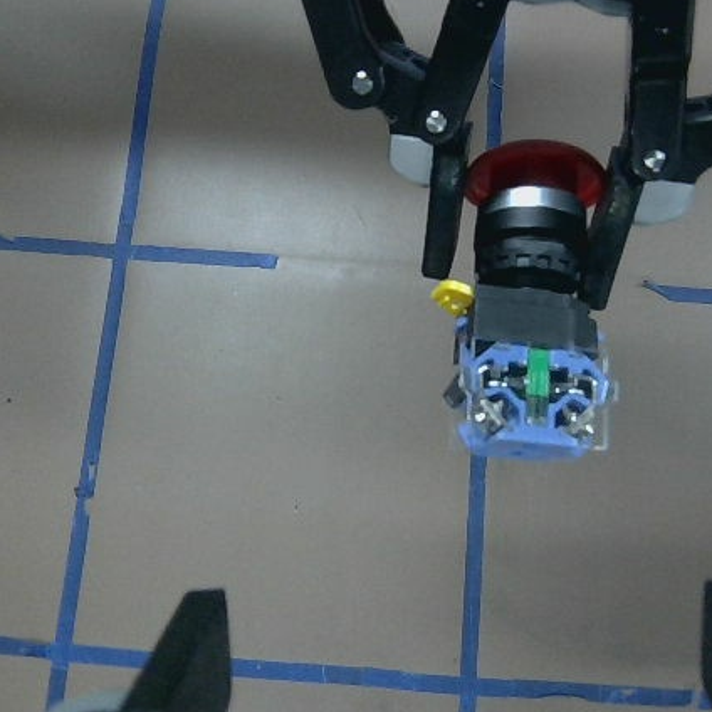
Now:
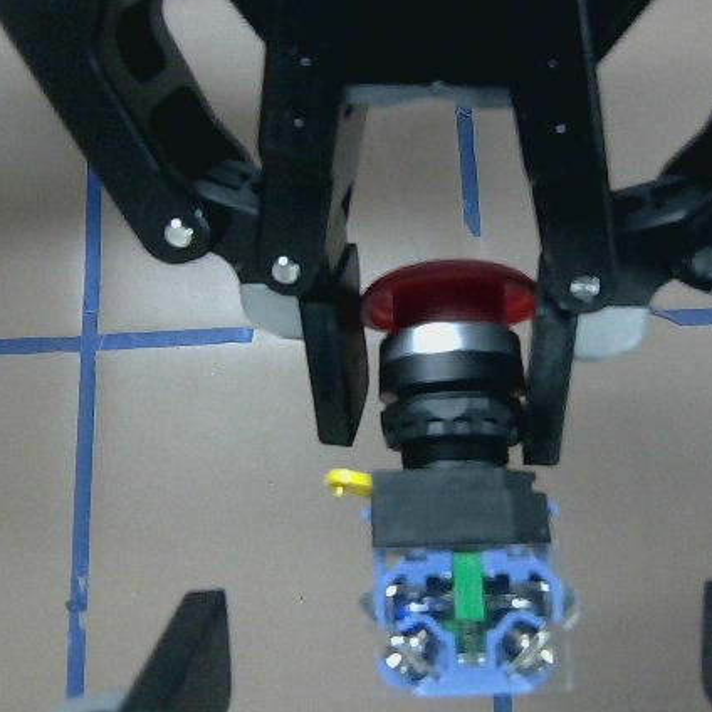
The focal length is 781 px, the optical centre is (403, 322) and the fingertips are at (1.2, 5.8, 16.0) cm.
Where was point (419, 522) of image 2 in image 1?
[508, 323]
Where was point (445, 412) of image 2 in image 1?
[532, 250]
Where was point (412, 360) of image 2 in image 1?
[508, 211]
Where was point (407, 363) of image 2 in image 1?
[504, 214]
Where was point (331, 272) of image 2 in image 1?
[462, 134]
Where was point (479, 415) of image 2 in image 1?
[556, 256]
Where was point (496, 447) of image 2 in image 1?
[564, 283]
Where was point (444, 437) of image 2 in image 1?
[529, 269]
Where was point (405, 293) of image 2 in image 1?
[503, 165]
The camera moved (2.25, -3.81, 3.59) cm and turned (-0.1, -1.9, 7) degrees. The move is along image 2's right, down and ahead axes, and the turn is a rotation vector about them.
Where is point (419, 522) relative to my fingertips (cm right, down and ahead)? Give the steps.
Same point in image 1: (508, 323)
Lens distortion: small
Corrected for the turn = (508, 323) rotated by (0.1, 1.9, -7) degrees = (534, 307)
Disparity in y = 307 - 522 = -215 px
Pixels from centre = 307 - 322 = -15 px
Depth = (focal length * move down - pixels from centre * move ahead) / disparity = (781 * (-3.81) - (-15) * 3.59) / (-215) = (-2975.61 - (-53.85)) / (-215) = -2921.76 / (-215) = 13.6 cm
Right of the camera = (x - centre x) * depth / focal length = (419 - 403) * 13.6 / 781 = 0.3 cm
Down from the camera = (y - centre y) * depth / focal length = (522 - 322) * 13.6 / 781 = 3.5 cm
From the fingertips = (right, down, depth) - fingertips = (0.3, 3.5, 13.6) - (1.2, 5.8, 16.0) = (-0.9, -2.3, -2.4) cm
Between the fingers? no
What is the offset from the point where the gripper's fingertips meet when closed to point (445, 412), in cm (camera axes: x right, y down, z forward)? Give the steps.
Same point in image 1: (532, 250)
Lens distortion: small
Corrected for the turn = (532, 250) rotated by (0.1, 1.9, -7) degrees = (549, 231)
Disparity in y = 231 - 412 = -181 px
Pixels from centre = 231 - 322 = -91 px
Depth = (focal length * move down - pixels from centre * move ahead) / disparity = (781 * (-3.81) - (-91) * 3.59) / (-181) = (-2975.61 - (-326.69)) / (-181) = -2648.92 / (-181) = 14.6 cm
Right of the camera = (x - centre x) * depth / focal length = (445 - 403) * 14.6 / 781 = 0.8 cm
Down from the camera = (y - centre y) * depth / focal length = (412 - 322) * 14.6 / 781 = 1.7 cm
From the fingertips = (right, down, depth) - fingertips = (0.8, 1.7, 14.6) - (1.2, 5.8, 16.0) = (-0.4, -4.1, -1.4) cm
Between the fingers? no
